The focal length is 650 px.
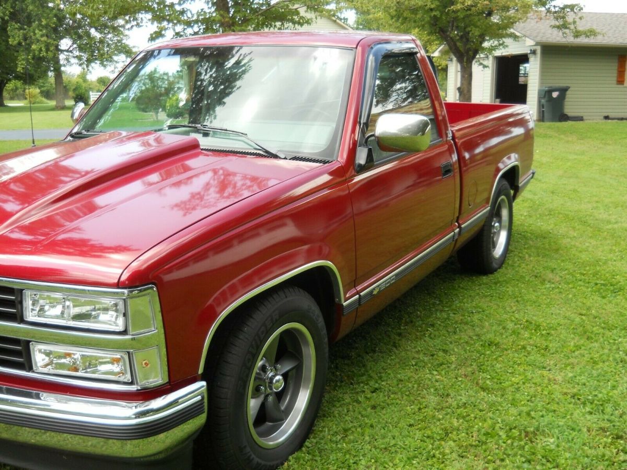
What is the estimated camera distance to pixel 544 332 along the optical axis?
4379 mm

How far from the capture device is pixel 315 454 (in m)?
3.00

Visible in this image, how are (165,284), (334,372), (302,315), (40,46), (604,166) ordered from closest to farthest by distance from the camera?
(165,284) → (302,315) → (334,372) → (604,166) → (40,46)

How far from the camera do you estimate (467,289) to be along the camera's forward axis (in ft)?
17.3

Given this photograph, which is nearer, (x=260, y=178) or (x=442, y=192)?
(x=260, y=178)

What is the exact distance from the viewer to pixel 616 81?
25.7 metres

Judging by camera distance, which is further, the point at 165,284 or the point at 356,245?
the point at 356,245

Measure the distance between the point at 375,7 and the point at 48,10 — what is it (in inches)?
1262

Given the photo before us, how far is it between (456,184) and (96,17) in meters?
11.3

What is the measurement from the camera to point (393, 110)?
3820mm

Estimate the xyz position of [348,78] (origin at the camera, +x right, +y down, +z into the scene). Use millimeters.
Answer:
(183, -823, 3408)

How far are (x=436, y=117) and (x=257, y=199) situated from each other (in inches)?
84.1

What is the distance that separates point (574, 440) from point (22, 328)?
2.52 m

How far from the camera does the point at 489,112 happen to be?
6129 mm

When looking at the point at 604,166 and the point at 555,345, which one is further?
the point at 604,166

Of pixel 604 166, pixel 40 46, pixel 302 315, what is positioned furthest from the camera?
pixel 40 46

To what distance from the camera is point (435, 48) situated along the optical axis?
2752 cm

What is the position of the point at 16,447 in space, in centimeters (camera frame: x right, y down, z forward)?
(-102, 73, 224)

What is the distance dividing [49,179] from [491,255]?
3.82 meters

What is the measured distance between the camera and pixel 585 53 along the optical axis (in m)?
25.4

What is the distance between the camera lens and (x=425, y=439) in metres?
3.14

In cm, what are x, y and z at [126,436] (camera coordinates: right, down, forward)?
(-60, 64, 208)

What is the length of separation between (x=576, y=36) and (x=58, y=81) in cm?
4633
